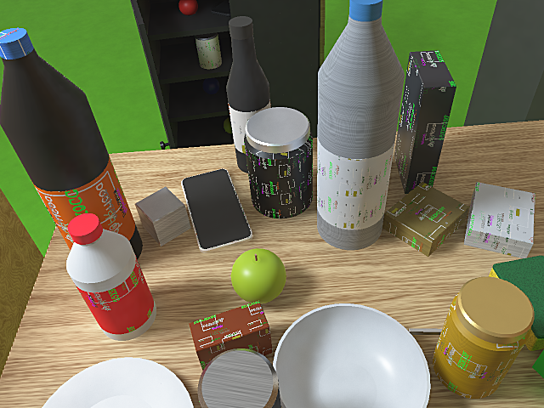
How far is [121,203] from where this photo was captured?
586 millimetres

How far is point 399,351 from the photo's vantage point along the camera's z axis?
50.9 cm

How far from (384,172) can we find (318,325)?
0.187 metres

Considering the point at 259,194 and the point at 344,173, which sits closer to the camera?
the point at 344,173

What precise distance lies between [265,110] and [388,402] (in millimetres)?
377

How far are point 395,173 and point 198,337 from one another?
39.8 centimetres

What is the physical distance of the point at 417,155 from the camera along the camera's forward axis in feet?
2.137

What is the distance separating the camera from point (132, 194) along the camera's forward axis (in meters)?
0.739

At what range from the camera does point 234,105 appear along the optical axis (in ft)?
2.210

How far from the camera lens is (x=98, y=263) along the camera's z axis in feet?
1.570

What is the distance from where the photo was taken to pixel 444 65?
609 millimetres

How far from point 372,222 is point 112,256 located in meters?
0.312

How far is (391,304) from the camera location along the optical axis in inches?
22.66

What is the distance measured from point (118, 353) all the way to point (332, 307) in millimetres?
249

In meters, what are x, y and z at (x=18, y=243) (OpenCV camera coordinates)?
(-0.483, 0.075, 0.919)

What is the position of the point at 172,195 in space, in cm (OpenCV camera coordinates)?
(-13.6, -1.2, 66.0)

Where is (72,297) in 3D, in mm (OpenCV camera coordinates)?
(-252, 119, 610)

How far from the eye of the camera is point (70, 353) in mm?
555

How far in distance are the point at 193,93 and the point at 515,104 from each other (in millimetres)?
1082
